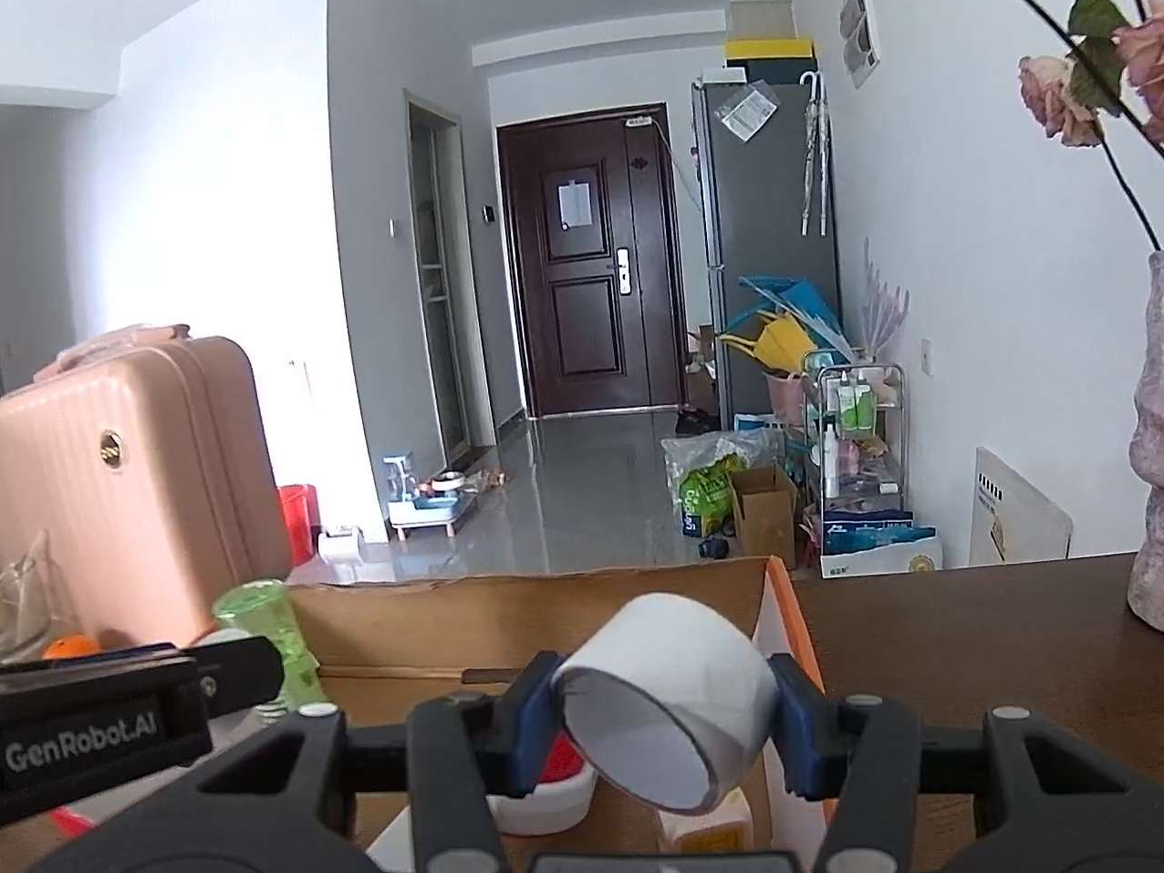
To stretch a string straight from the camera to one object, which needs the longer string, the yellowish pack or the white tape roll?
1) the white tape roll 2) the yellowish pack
2) the yellowish pack
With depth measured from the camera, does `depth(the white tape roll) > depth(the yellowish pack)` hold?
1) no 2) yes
1) no
